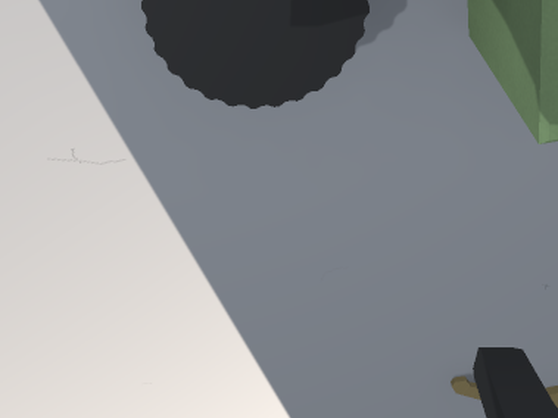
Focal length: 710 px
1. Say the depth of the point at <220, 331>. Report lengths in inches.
Around 9.0 in.
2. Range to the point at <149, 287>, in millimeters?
Around 217 mm.
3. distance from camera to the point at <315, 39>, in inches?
Around 6.0 in.
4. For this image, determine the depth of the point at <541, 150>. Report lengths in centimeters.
Around 19.1 cm.
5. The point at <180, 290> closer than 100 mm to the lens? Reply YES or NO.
NO.
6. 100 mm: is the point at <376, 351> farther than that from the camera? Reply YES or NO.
YES.
